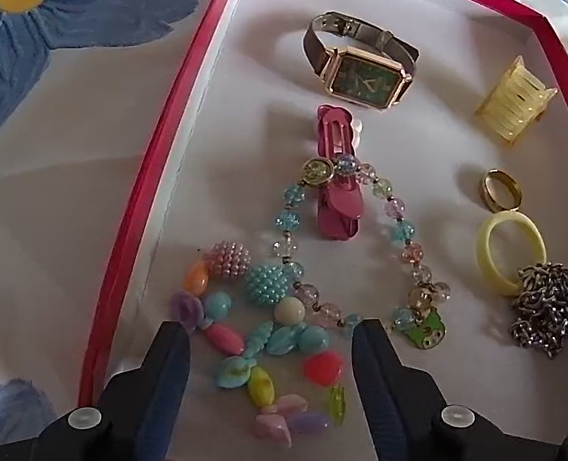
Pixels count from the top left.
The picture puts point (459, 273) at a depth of 169 mm.
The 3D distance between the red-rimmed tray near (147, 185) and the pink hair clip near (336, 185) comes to 66 mm.
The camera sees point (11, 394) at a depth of 125 mm.
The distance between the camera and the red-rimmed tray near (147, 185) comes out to 131 mm.
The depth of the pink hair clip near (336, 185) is 159 mm.
